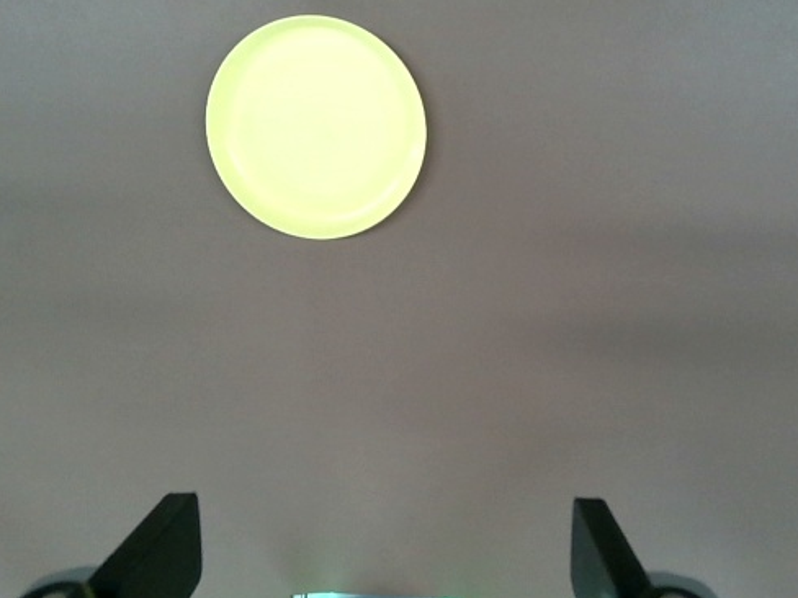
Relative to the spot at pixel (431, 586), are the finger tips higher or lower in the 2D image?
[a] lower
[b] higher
b
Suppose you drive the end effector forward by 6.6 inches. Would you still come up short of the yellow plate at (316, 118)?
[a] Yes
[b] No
a
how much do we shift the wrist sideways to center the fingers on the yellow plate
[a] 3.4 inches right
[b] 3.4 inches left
b
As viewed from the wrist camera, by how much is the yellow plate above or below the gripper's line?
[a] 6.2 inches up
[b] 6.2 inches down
a
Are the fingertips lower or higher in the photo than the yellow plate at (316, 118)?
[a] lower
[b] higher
a
